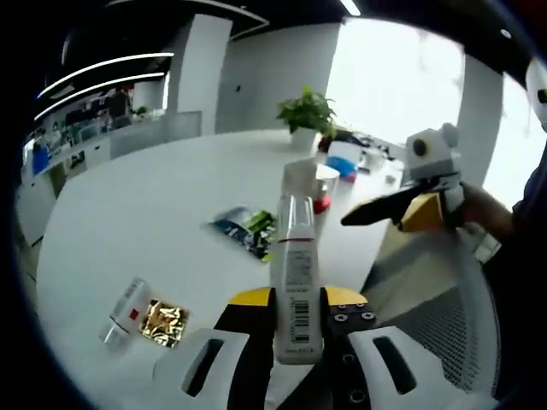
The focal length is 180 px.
Depth reading at the white tube seen at column 297, row 282, in m?
0.10
Which is the more distant of the gold sachet seen at column 165, row 320 and the white table seen at column 145, row 214?
white table
Depth-wise, the pump bottle seen at column 318, row 184 or the point at column 187, row 125: which comes first?
pump bottle seen at column 318, row 184
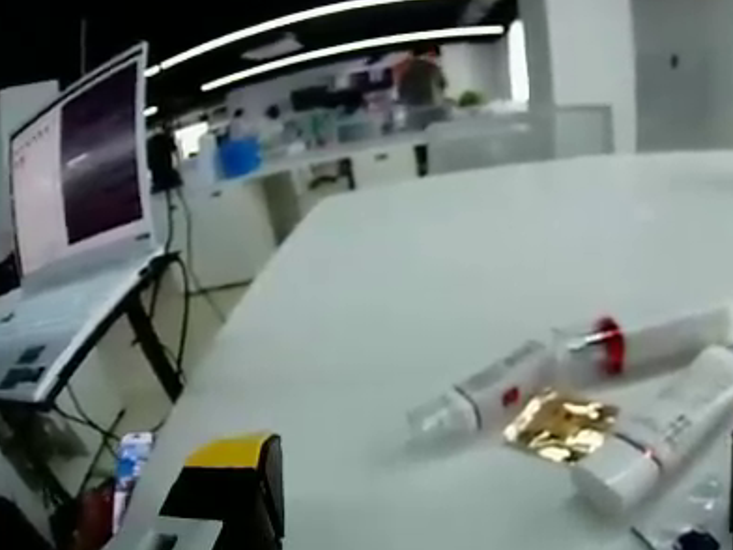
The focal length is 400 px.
Depth reading at the gold sachet seen at column 554, row 427, in m?
0.24
Which is the more distant of the skincare tubes seen at column 642, row 434 and the table seen at column 417, row 275?
table
Depth-wise, the point at column 490, row 442 or the point at column 176, row 382: which comes first?
point at column 490, row 442
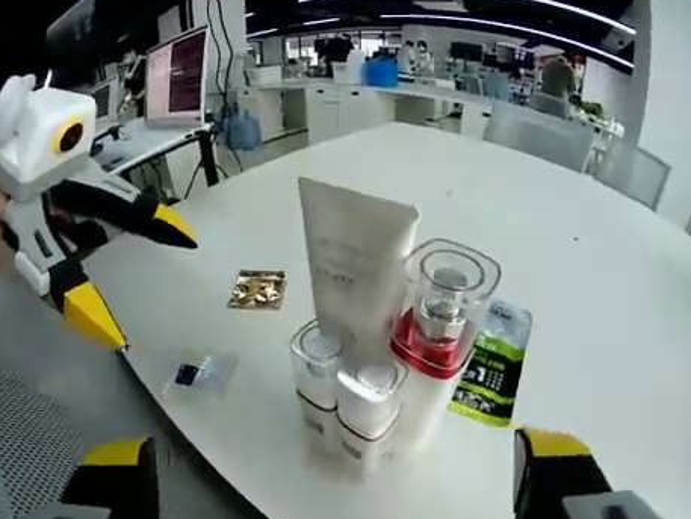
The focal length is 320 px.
Depth reading at the red collar seen at column 427, row 354, in m?
0.14
Which is the more distant of the tall white tube seen at column 354, row 259 and the dark square seen at column 188, row 374?
dark square
Depth-wise, the gold foil packet seen at column 257, row 289 or the point at column 216, row 341: which comes first?
point at column 216, row 341
